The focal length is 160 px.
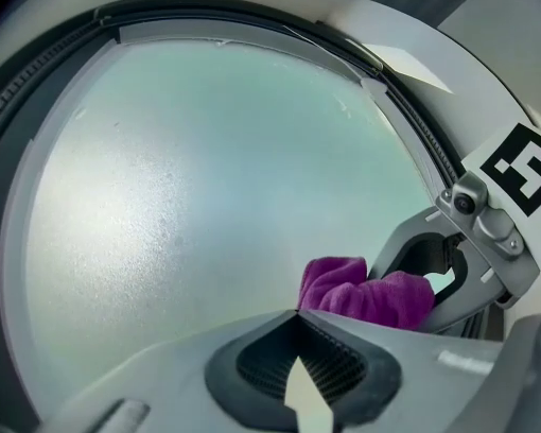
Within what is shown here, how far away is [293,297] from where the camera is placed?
5.40 inches

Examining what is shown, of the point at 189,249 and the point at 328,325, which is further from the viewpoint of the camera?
the point at 189,249

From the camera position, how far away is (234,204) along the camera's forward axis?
0.153 meters

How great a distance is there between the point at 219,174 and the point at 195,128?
0.069 m

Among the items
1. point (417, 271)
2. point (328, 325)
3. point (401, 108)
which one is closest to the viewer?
point (328, 325)

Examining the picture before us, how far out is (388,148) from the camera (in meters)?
0.314

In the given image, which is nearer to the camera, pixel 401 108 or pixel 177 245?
pixel 177 245

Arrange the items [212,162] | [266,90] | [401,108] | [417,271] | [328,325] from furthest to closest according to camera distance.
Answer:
1. [401,108]
2. [266,90]
3. [212,162]
4. [417,271]
5. [328,325]

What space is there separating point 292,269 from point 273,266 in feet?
0.064

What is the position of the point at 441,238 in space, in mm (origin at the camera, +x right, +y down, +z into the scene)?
(138, 15, 85)

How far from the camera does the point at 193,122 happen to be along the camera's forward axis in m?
0.172

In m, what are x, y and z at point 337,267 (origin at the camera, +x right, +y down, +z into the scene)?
(0.059, 0.046, 0.129)

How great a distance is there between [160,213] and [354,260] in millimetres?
176

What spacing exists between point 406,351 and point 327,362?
4.4 cm

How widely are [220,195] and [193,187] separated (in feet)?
0.086

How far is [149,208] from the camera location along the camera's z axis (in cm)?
12.7

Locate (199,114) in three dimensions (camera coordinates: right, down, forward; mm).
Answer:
(-90, -127, 179)

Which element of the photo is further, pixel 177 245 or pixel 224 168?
pixel 224 168

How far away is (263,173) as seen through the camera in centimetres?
17.6

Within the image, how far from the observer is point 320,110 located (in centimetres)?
26.4

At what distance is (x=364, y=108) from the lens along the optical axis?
0.355 metres

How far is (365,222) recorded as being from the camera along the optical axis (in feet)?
0.660

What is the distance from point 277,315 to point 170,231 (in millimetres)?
107
